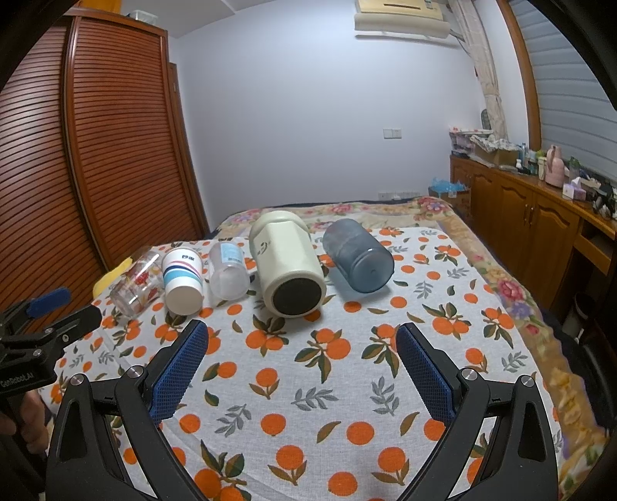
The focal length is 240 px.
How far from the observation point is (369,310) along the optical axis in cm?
26.2

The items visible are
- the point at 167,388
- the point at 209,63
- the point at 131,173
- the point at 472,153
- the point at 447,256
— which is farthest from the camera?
the point at 209,63

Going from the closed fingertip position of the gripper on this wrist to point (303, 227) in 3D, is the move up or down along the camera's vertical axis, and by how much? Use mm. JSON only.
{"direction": "up", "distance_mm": 76}

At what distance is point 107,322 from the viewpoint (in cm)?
28.1

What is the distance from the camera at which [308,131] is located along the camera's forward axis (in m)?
1.897

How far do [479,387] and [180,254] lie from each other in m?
0.354

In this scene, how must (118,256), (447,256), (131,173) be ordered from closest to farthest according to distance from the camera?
(447,256) → (118,256) → (131,173)

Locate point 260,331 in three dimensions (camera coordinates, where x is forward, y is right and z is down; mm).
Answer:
(255, -46, 85)

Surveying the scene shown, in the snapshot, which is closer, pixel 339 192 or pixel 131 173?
pixel 131 173

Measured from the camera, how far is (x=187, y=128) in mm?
1942

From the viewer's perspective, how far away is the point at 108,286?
37.7cm

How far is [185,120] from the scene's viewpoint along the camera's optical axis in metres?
1.897

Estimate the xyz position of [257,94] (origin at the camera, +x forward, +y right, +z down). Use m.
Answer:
(1.757, -0.405, -1.458)

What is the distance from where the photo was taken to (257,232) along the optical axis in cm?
31.4

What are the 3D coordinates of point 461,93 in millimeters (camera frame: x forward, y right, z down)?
(1462, 1510, -1542)

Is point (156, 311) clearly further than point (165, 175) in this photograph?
No

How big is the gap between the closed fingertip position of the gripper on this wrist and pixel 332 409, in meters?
0.098

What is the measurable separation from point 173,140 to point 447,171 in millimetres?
2279

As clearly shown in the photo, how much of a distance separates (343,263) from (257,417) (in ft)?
0.649

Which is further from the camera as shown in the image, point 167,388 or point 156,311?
point 156,311

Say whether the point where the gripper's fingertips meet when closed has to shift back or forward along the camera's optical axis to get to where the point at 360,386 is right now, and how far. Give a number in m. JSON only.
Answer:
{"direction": "forward", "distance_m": 0.050}

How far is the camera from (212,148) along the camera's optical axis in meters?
2.040

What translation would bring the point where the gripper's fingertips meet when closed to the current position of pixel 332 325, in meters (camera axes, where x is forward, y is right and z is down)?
(0.121, 0.032, 0.039)

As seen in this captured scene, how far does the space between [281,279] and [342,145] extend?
2.009m

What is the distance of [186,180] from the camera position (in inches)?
49.62

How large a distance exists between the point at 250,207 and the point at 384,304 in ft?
7.266

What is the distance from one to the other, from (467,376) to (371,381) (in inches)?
5.41
